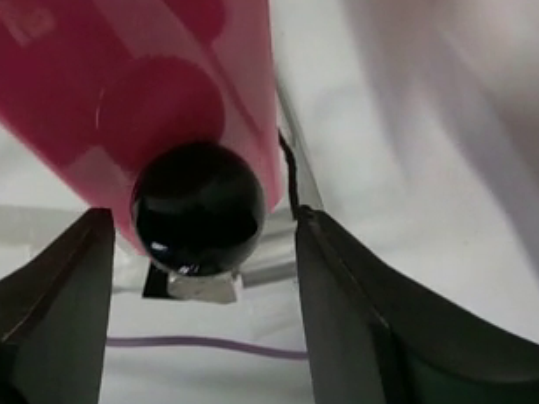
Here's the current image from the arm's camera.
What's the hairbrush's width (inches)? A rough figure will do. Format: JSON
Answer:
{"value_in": null}
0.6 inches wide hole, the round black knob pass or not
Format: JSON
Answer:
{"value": false}
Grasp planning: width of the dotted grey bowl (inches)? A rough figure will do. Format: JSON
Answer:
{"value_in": null}
